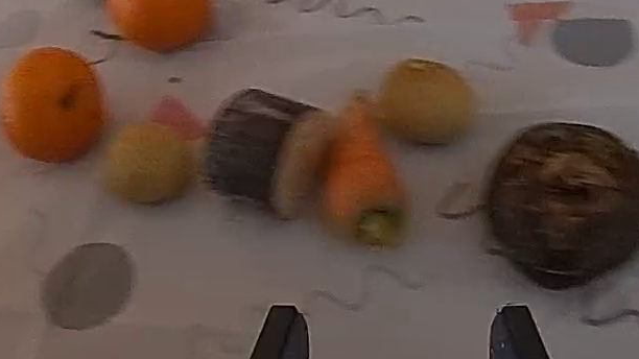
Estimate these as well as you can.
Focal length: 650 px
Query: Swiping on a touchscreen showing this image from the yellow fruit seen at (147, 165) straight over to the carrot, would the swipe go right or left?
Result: right
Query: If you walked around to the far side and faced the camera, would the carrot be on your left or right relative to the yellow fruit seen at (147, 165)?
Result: left
